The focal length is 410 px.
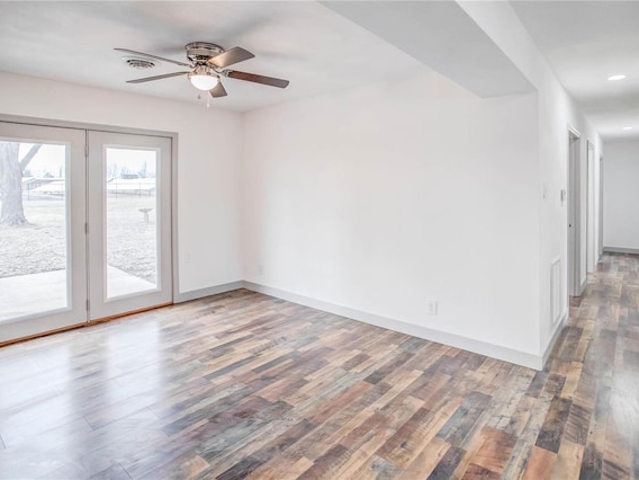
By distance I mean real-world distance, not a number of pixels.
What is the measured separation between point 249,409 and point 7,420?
4.87 feet

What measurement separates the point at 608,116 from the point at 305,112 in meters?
4.37

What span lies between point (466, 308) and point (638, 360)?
4.71 feet

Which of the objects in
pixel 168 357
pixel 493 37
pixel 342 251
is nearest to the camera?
pixel 493 37

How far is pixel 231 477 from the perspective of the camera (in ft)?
6.75

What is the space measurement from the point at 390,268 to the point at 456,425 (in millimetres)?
1924

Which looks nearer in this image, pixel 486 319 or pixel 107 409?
pixel 107 409

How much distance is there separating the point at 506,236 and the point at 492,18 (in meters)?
1.81

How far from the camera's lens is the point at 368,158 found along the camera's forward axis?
14.0 ft

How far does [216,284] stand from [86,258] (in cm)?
169

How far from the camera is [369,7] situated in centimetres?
174

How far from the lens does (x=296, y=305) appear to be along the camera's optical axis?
5.08 metres

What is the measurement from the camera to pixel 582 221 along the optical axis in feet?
18.0

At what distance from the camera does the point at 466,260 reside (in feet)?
11.8

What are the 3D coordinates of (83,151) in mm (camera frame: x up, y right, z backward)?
(943, -2512, -4458)

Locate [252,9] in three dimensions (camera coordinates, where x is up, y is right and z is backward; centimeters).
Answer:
(141, -41, -251)

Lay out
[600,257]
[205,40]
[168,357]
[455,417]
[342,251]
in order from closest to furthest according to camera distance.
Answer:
[455,417] → [205,40] → [168,357] → [342,251] → [600,257]

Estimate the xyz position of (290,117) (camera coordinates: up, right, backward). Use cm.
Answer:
(152, -35, -511)

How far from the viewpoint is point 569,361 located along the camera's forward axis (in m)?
3.34

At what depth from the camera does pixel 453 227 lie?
3658 millimetres

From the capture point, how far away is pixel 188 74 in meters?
3.13

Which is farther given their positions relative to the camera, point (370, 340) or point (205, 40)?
point (370, 340)

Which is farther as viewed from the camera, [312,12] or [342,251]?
[342,251]
